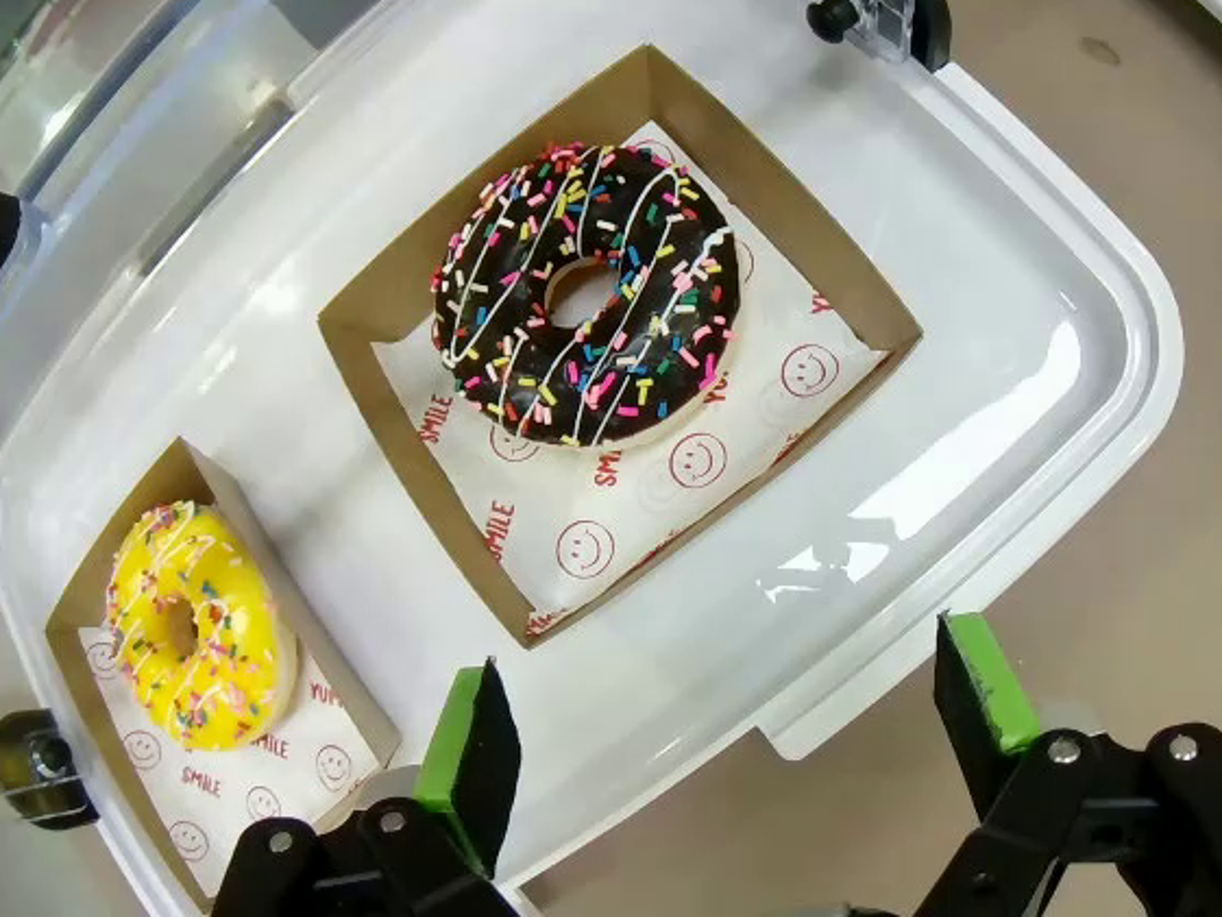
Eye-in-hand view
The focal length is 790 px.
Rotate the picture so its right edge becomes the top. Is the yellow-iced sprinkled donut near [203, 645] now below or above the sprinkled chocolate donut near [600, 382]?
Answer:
below
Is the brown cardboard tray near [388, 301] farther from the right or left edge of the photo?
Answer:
right
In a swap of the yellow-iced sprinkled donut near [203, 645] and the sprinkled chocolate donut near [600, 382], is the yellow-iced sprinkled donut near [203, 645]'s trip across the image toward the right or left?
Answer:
right
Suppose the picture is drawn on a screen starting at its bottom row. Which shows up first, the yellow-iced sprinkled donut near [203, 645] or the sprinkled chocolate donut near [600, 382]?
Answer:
the yellow-iced sprinkled donut
